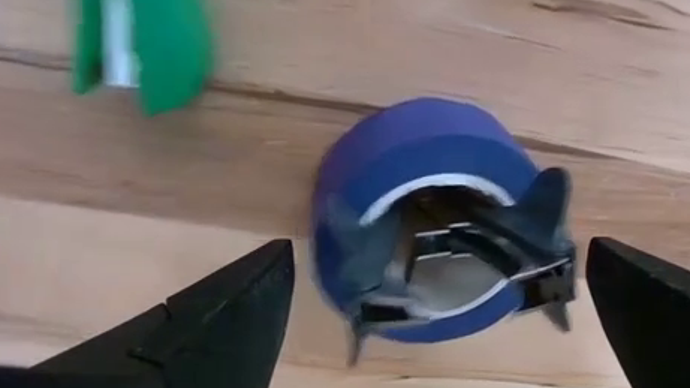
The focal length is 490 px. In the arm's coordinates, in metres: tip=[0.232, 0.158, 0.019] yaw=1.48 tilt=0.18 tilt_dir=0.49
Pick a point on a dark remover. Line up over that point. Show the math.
Dark remover: at (491, 256)
Spot straight below the gripper: (444, 230)
Offset right in the image ≈ 0.012 m
Offset up in the image ≈ -0.006 m
Image right, in the arm's axes = (cos(yaw), sin(yaw)) = (cos(1.48), sin(1.48)) = (0.091, 0.996)
Image up, in the arm's axes = (-sin(yaw), cos(yaw)) = (-0.996, 0.091)
Move = offset right · image right + offset up · image up = 0.012 · (0.091, 0.996) + (-0.006) · (-0.996, 0.091) = (0.007, 0.011) m
Target = tip + move = (0.232, 0.158) + (0.007, 0.011) = (0.239, 0.169) m
Distance to move = √(0.007² + 0.011²) = 0.013 m
Lined up before moving (within 0.02 m)? 0.013 < 0.02, so yes
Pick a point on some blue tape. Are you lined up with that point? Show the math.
Blue tape: at (424, 210)
Spot straight below the gripper: (444, 230)
Offset right in the image ≈ -0.004 m
Offset up in the image ≈ 0.002 m
Image right, in the arm's axes = (cos(yaw), sin(yaw)) = (cos(1.48), sin(1.48)) = (0.091, 0.996)
Image up, in the arm's axes = (-sin(yaw), cos(yaw)) = (-0.996, 0.091)
Move = offset right · image right + offset up · image up = -0.004 · (0.091, 0.996) + 0.002 · (-0.996, 0.091) = (-0.002, -0.004) m
Target = tip + move = (0.232, 0.158) + (-0.002, -0.004) = (0.230, 0.154) m
Distance to move = √((-0.002)² + (-0.004)²) = 0.004 m
Lined up (within 0.02 m)? 0.004 < 0.02, so yes
